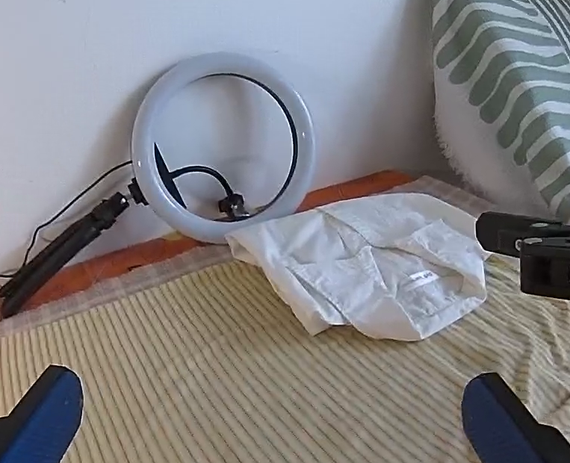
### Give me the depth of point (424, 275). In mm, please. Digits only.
490

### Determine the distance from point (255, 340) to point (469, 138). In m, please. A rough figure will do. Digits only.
0.55

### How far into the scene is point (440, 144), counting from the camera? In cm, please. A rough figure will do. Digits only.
82

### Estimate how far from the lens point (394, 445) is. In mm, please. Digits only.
319

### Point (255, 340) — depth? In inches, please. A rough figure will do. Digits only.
17

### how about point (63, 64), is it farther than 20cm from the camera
yes

